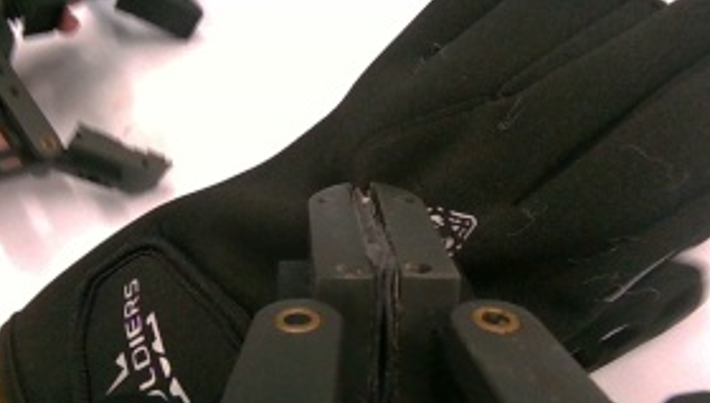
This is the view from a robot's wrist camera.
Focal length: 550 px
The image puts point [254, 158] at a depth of 24cm.
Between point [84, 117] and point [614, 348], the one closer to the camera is point [614, 348].
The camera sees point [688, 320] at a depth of 18cm.
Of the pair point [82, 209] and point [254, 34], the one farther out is point [254, 34].
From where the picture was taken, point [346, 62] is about 26cm away.
